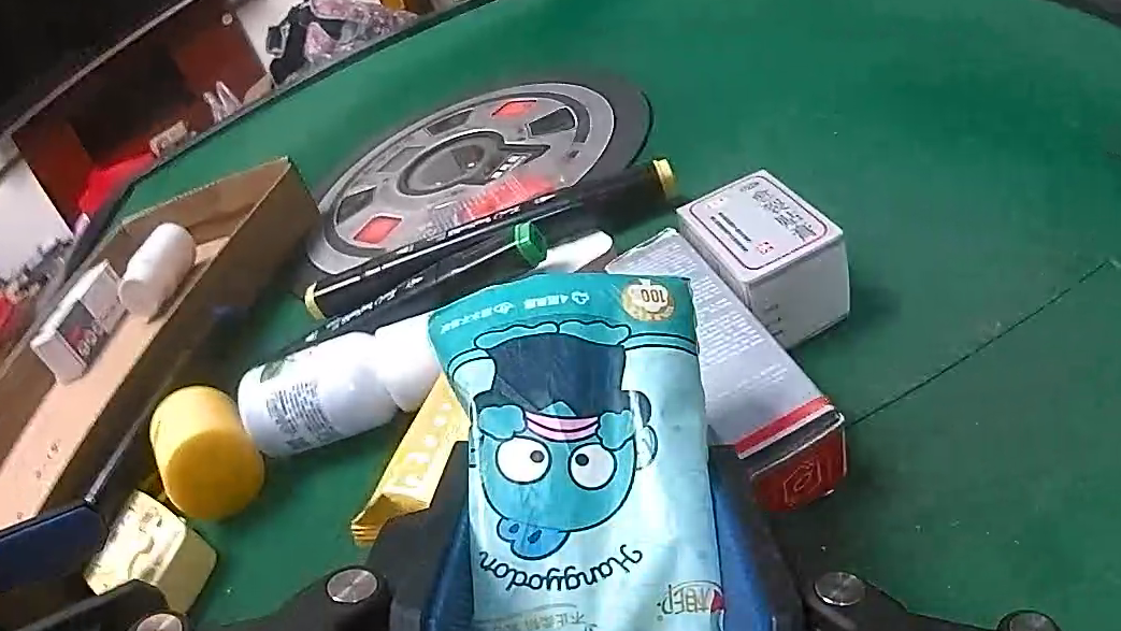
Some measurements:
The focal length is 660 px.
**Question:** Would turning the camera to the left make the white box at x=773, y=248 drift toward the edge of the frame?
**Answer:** yes

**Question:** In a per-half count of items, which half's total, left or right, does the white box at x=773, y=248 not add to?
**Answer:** left

